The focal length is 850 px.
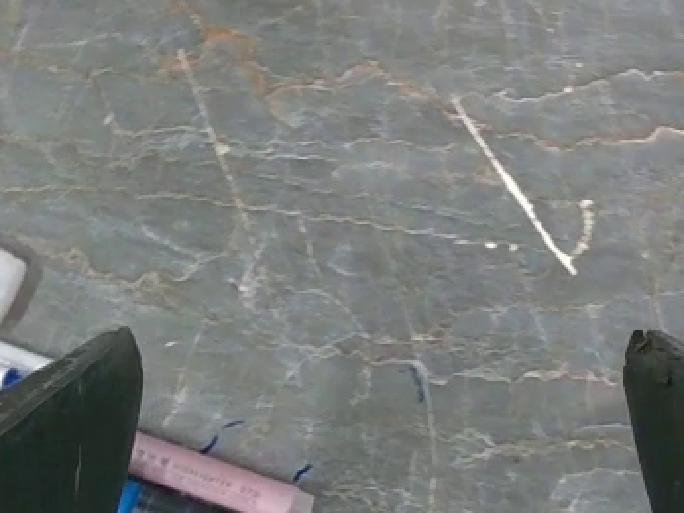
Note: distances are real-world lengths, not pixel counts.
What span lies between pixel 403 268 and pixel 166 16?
0.365 feet

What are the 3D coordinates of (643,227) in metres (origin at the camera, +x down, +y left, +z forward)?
(-0.010, -0.098, 0.270)

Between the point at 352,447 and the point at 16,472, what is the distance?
0.517ft

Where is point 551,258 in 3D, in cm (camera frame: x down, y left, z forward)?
(0.1, -6.7, 26.6)

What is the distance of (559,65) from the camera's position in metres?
0.281

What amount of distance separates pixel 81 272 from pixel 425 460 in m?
0.116

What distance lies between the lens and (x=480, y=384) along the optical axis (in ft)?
0.842

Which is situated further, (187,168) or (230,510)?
(187,168)

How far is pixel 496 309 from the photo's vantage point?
26.2 cm

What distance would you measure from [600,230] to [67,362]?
0.191 metres

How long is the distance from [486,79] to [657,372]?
0.167 meters

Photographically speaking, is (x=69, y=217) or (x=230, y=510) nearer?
(x=230, y=510)

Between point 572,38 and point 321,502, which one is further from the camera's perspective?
point 572,38

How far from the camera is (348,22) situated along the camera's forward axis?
279 mm

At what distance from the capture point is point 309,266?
0.261 m

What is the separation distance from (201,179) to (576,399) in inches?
5.27

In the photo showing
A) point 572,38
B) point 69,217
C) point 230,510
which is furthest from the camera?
point 572,38

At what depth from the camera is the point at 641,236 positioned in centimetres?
27.0

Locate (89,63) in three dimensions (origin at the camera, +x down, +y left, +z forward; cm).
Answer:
(-6.1, 7.9, 27.1)

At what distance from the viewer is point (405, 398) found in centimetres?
25.4

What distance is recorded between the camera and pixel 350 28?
27.9 centimetres

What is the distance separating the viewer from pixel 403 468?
0.250 m

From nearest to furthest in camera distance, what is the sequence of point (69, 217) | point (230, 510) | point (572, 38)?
point (230, 510) < point (69, 217) < point (572, 38)
